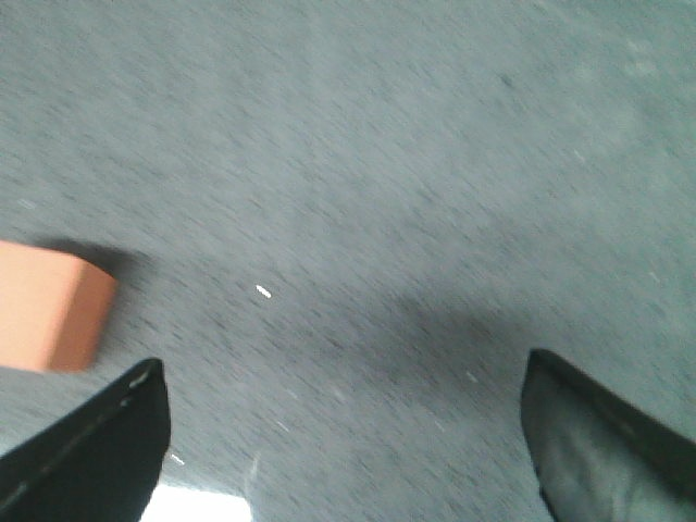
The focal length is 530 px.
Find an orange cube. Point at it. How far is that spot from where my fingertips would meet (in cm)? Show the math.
Where the fingertips would meet: pixel (358, 395), depth: about 11.7 cm
Orange cube: pixel (57, 296), depth: about 27.0 cm
Forward = object depth - fingertip depth = 27.0 - 11.7 = 15.3 cm
Right of the fingertips: about -14.7 cm
Down from the fingertips: about -0.8 cm
Straight-line distance = sqrt(forward^2 + right^2 + down^2) = sqrt(15.3^2 + (-14.7)^2 + (-0.8)^2) = 21.2 cm
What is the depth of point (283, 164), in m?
0.37
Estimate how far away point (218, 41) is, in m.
0.39
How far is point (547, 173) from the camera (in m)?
0.39
